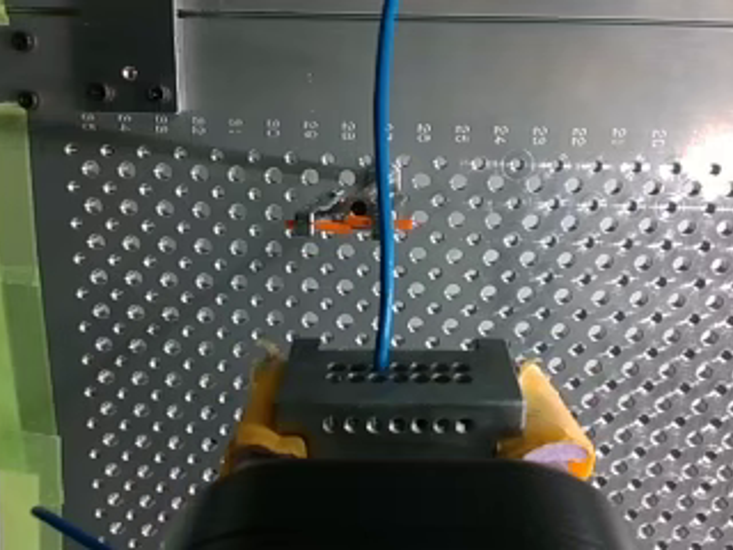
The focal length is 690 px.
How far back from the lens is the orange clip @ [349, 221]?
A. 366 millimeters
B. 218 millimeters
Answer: B
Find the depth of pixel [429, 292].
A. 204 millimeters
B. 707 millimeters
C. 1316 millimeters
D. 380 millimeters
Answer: D
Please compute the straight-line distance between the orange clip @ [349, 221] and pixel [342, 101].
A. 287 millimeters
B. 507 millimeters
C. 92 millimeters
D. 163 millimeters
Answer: D
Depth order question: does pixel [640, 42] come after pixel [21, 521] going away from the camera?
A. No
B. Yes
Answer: A
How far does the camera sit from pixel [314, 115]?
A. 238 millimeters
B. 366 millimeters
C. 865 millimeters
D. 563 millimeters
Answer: B
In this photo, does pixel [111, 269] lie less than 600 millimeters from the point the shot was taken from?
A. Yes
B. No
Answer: A
